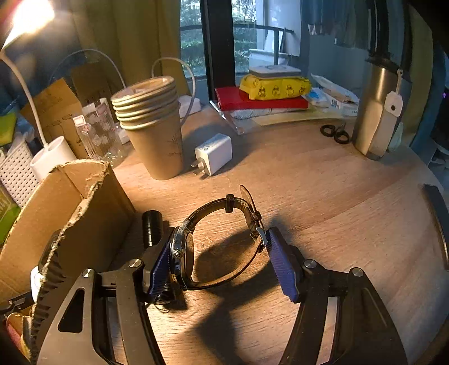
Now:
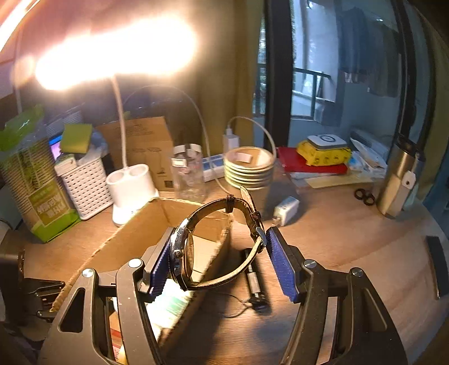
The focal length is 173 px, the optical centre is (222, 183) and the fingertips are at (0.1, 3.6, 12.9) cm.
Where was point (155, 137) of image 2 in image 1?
[64, 103]
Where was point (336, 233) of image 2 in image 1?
[297, 180]
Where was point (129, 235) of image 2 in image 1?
[35, 215]
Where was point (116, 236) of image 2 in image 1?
[21, 217]
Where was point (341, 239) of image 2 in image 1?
[306, 187]
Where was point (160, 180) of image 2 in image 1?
[81, 149]
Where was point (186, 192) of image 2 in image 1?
[106, 156]
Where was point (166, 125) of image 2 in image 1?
[69, 86]
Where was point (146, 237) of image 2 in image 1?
[55, 214]
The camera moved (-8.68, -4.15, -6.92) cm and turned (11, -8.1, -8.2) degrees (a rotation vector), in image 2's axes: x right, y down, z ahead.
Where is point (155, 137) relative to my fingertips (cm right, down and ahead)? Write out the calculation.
Match in image 1: (64, 103)
Lens distortion: too large to triangulate
Estimated depth ≈ 29.6 cm
Right of the camera ≈ -12.4 cm
Down from the camera ≈ -8.5 cm
From the fingertips = (right, down, depth) - fingertips = (-12.4, -8.5, 29.6) - (0.1, 3.6, 12.9) = (-12.5, -12.1, 16.7) cm
Is that point where the fingertips would close? no
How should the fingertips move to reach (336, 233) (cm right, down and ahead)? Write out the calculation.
Match in image 1: (297, 180)
Lens distortion: too large to triangulate
Estimated depth ≈ 24.5 cm
Right of the camera ≈ 20.0 cm
Down from the camera ≈ 8.7 cm
From the fingertips = (right, down, depth) - fingertips = (20.0, 8.7, 24.5) - (0.1, 3.6, 12.9) = (19.9, 5.1, 11.6) cm
Is that point where the fingertips would close? no
